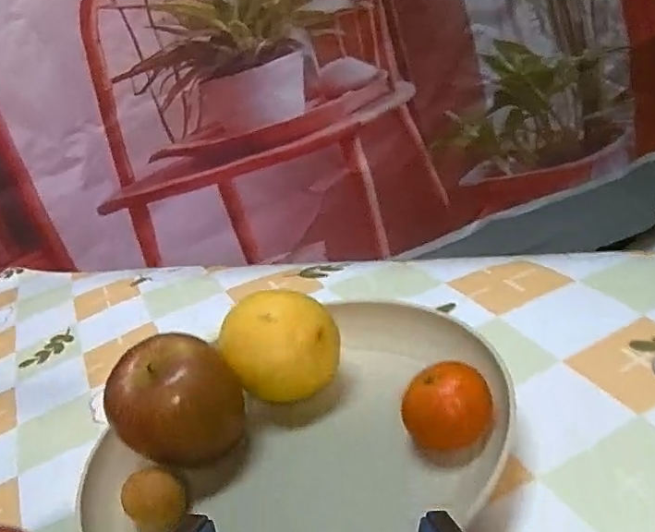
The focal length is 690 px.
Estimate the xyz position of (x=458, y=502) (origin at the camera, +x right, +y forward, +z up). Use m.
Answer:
(0.050, 0.245, -0.088)

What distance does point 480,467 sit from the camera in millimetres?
255

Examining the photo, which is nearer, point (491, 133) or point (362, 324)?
point (362, 324)

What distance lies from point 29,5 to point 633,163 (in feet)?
3.23

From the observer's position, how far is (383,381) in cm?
33.0

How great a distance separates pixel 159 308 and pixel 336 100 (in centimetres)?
53.5

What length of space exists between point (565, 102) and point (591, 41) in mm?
115

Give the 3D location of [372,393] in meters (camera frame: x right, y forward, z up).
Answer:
(0.022, 0.325, -0.061)

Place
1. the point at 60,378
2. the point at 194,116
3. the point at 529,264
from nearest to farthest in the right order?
the point at 529,264, the point at 60,378, the point at 194,116

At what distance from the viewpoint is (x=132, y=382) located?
297 mm

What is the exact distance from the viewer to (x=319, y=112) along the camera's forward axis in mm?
934

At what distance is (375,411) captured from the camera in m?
0.31

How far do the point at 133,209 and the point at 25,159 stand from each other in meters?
0.16

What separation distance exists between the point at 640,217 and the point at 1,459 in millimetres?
1167

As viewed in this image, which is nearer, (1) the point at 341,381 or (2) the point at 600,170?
(1) the point at 341,381

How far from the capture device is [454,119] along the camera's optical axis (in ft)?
3.30

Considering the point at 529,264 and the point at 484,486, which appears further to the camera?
the point at 529,264

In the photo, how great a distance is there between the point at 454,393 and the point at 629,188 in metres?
1.05

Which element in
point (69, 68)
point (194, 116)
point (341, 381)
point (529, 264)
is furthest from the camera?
point (194, 116)

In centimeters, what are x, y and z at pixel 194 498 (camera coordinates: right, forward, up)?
(-6.0, 29.5, -10.4)

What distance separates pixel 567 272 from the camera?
0.39 meters

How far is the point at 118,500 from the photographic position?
0.30 m

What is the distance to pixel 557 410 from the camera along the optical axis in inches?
11.29
